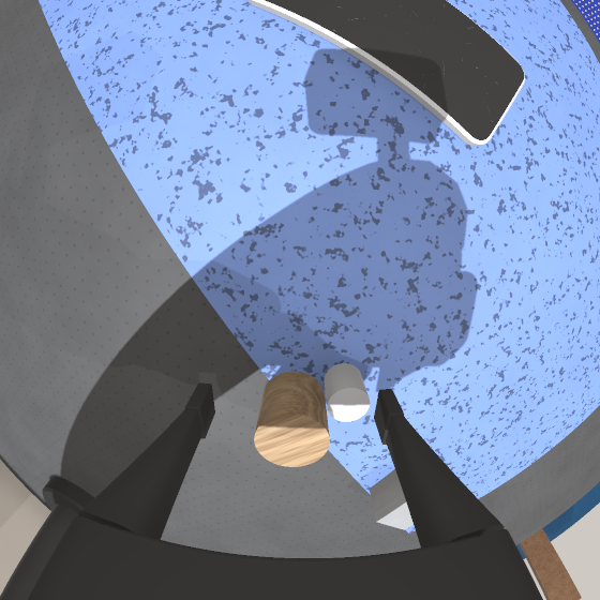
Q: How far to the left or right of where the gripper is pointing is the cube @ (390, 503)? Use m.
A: right 0.063m
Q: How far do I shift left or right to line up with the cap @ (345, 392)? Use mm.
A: right 24mm
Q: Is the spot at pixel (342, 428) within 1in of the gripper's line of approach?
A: no
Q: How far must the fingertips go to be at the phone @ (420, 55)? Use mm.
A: 187mm
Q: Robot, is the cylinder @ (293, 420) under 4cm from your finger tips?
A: yes
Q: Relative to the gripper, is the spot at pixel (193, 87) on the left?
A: yes
